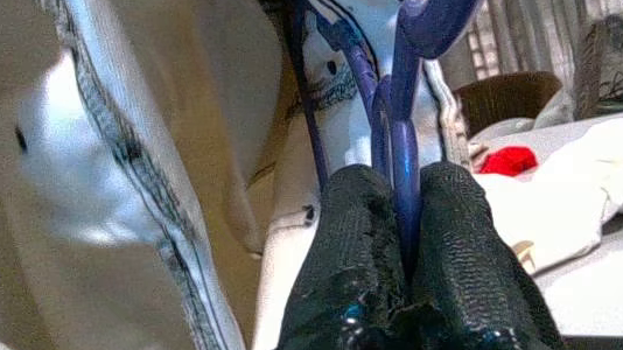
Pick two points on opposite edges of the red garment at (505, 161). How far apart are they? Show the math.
Real size ≈ 7.0 cm
Opposite edges: (484, 161), (536, 161)
Size in the image = 536 - 484 = 52 px
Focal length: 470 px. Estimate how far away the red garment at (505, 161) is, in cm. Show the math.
Depth = focal length · real size / size in the image = 470 · 7.0 / 52 = 63.3 cm
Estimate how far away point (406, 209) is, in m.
0.08
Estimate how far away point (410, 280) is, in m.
0.07
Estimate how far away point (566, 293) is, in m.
0.33
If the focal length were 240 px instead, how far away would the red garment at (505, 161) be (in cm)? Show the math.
Depth = focal length · real size / size in the image = 240 · 7.0 / 52 = 32.3 cm
